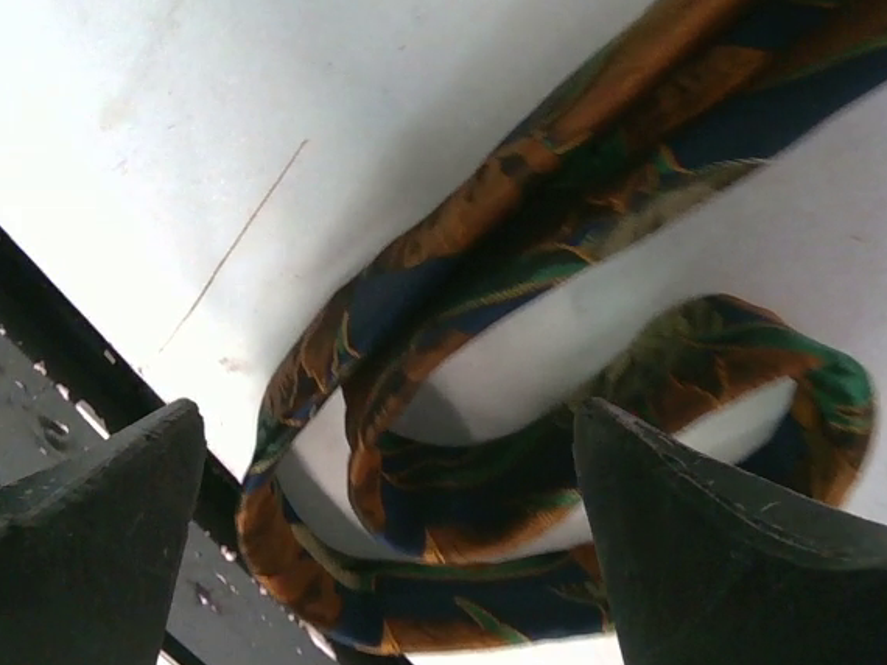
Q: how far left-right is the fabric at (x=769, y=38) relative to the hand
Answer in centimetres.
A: Right 6.7cm
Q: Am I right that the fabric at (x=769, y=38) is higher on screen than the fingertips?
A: Yes
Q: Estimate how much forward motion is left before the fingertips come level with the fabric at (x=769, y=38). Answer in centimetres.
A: 3.2cm
